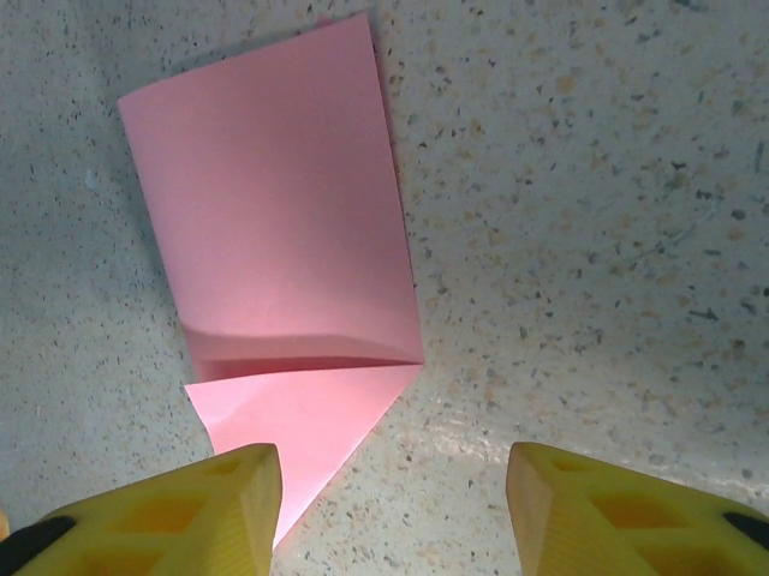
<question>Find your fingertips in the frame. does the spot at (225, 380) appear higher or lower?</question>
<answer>higher</answer>
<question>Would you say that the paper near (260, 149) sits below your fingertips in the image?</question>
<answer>nope</answer>
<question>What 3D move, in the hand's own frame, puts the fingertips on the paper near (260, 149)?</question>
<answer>left: 0.047 m, up: 0.044 m, forward: 0.105 m</answer>
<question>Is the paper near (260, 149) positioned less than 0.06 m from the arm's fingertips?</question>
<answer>nope</answer>
